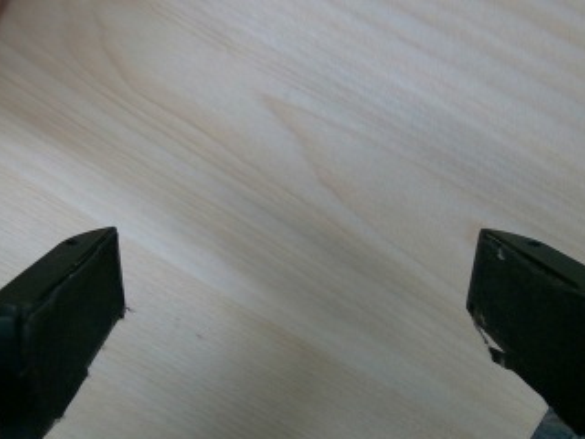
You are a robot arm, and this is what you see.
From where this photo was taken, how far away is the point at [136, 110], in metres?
0.142 m
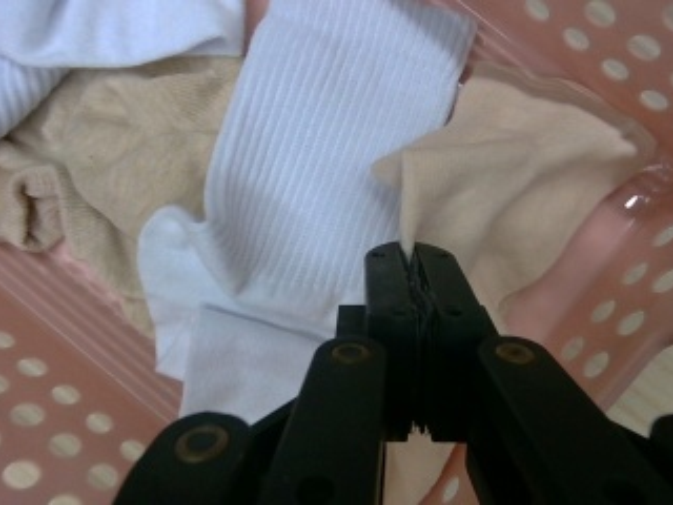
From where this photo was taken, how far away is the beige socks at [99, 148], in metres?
0.157 m
